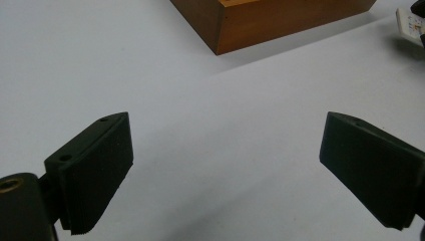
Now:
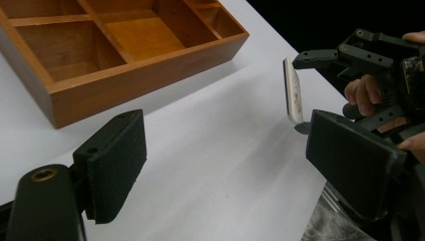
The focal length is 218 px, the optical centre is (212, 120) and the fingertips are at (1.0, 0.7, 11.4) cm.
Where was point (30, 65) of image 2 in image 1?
out of view
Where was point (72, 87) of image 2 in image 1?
[239, 4]
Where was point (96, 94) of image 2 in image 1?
[252, 21]
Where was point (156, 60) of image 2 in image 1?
out of view
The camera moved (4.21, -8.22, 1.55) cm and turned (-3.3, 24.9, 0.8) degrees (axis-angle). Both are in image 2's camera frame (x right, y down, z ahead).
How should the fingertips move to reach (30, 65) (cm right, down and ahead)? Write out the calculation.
In image 1: out of view, so can't triangulate
Depth by eye ≈ 14.3 cm
Right of the camera ≈ -12.1 cm
Down from the camera ≈ -3.6 cm
From the fingertips = (right, down, depth) - fingertips = (-12.1, -3.6, 14.3) - (1.0, 0.7, 11.4) = (-13.1, -4.3, 2.9) cm
Is that point where the fingertips would close? no
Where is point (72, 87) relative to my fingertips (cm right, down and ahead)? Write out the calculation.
In image 1: (239, 4)
Lens distortion: small
Without the rotation = (239, 4) rotated by (3.3, -24.9, -0.8) degrees = (139, -18)
Shift in y = -18 - 87 = -105 px
Pixels from centre = -18 - 120 = -138 px
Depth = (focal length * move down - pixels from centre * move ahead) / shift = (218 * (-8.22) - (-138) * 1.55) / (-105) = (-1791.96 - (-213.9)) / (-105) = -1578.06 / (-105) = 15.0 cm
Right of the camera = (x - centre x) * depth / focal length = (72 - 212) * 15.0 / 218 = -9.6 cm
Down from the camera = (y - centre y) * depth / focal length = (87 - 120) * 15.0 / 218 = -2.3 cm
From the fingertips = (right, down, depth) - fingertips = (-9.6, -2.3, 15.0) - (1.0, 0.7, 11.4) = (-10.6, -3.0, 3.6) cm
Is that point where the fingertips would close? no
